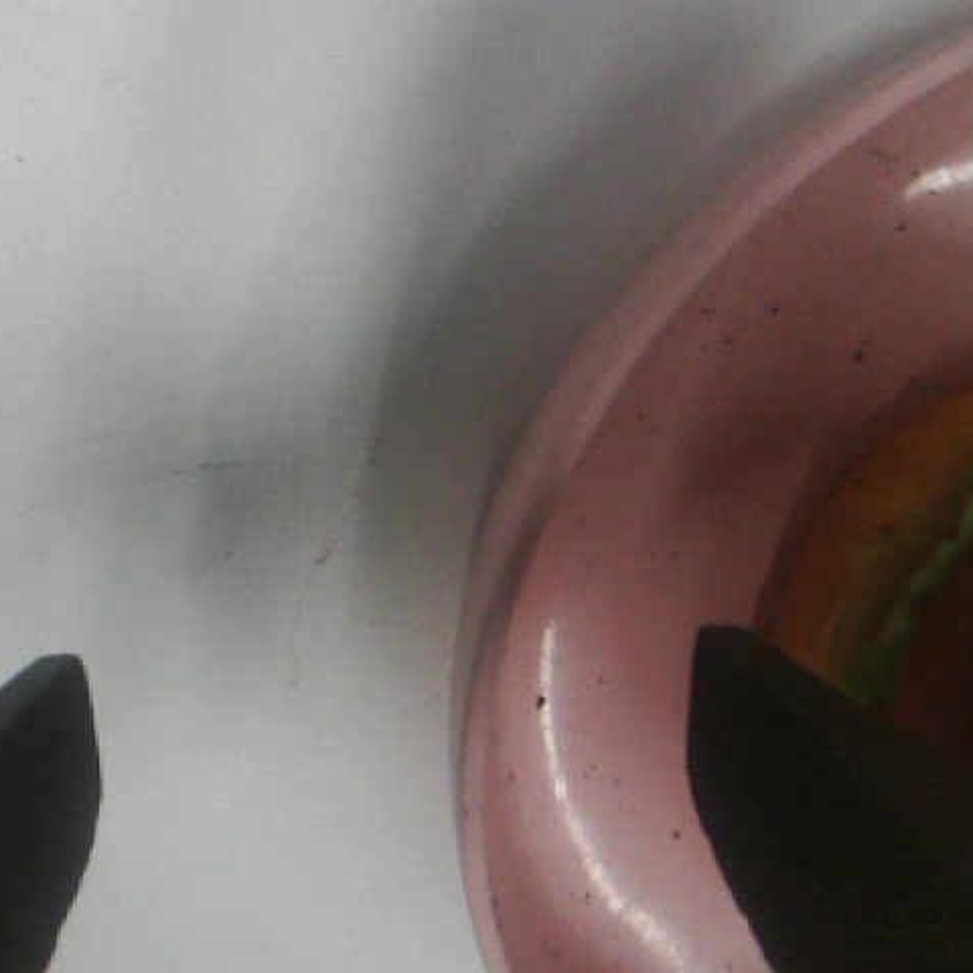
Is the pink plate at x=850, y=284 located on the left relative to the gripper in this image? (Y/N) N
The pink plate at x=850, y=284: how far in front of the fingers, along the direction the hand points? 38 mm
